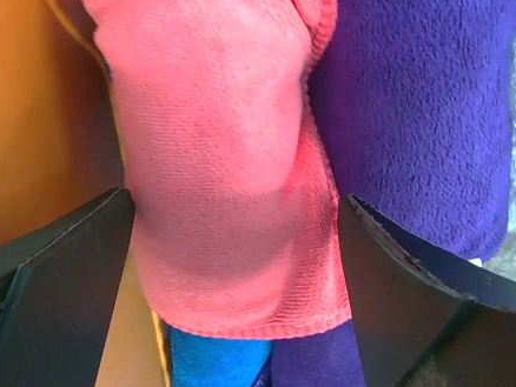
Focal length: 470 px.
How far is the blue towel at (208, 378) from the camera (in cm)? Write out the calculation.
Real size ≈ 5.1 cm
Endpoints: (172, 378), (257, 378)
Apparent size = 257 - 172 = 85 px
Depth = focal length · real size / apparent size = 470 · 5.1 / 85 = 28.2 cm
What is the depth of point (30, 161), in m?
0.13
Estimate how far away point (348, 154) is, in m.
0.15
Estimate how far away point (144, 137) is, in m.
0.13
